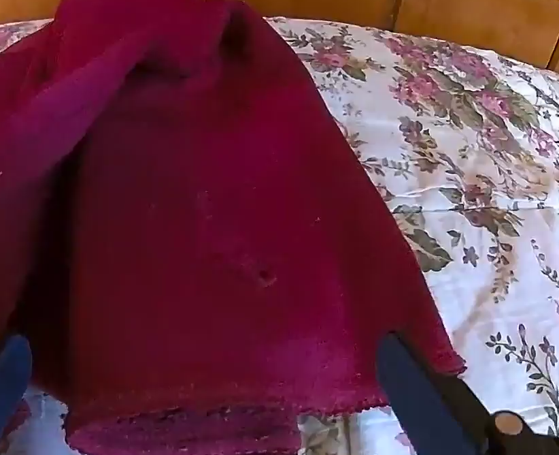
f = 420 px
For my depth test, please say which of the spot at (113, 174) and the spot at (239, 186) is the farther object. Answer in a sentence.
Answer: Of the spot at (113, 174) and the spot at (239, 186), the one sitting further away is the spot at (239, 186).
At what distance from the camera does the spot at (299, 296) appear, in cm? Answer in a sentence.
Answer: The estimated depth of the spot at (299, 296) from the camera is 16.5 centimetres.
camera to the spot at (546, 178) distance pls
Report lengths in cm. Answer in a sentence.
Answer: Seen from the camera, the spot at (546, 178) lies at a depth of 35.5 centimetres.
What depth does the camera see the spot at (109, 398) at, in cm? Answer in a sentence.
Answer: The spot at (109, 398) sits 10.3 centimetres from the camera.
